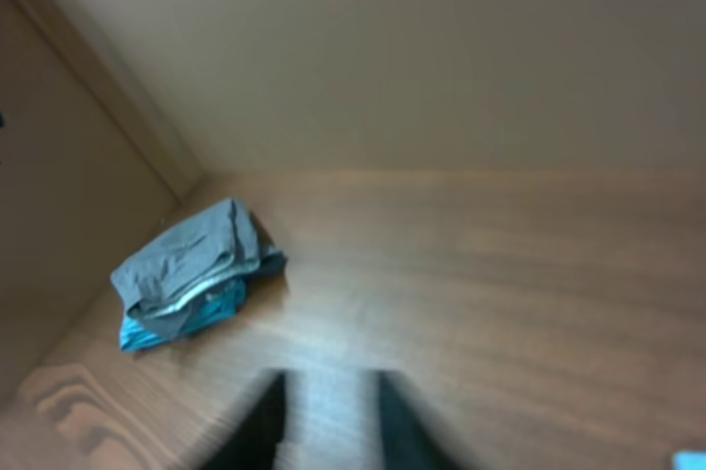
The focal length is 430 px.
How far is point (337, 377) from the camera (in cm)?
55.2
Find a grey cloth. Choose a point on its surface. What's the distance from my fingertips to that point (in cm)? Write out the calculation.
Where the fingertips would meet: pixel (331, 388), depth ≈ 9.5 cm
Grey cloth: pixel (202, 253), depth ≈ 70.0 cm
Forward = object depth - fingertip depth = 70.0 - 9.5 = 60.5 cm
Right of the fingertips ≈ -21.3 cm
Down from the fingertips ≈ 0.1 cm
Total distance = √(forward² + right² + down²) = √(60.5² + (-21.3)² + 0.1²) = 64.1 cm
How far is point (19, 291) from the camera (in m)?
0.822
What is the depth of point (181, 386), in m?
0.654
